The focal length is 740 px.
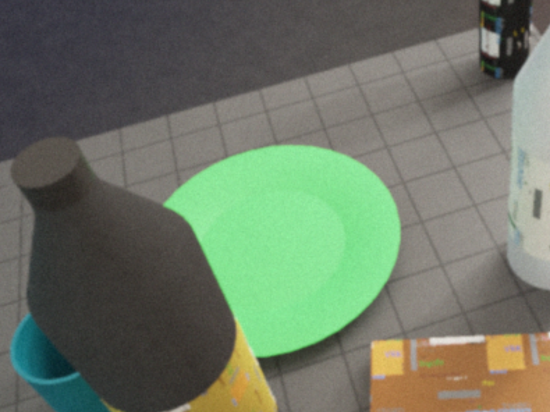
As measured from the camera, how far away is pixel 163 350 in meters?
0.383

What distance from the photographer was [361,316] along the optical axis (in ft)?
2.016

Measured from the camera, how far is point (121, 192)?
0.367m

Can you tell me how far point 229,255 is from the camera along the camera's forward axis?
2.239ft

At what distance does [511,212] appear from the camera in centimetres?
56.4

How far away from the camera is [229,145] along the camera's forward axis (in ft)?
2.571

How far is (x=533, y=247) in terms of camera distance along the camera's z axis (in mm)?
558

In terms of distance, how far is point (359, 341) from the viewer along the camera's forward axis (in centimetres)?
59.9
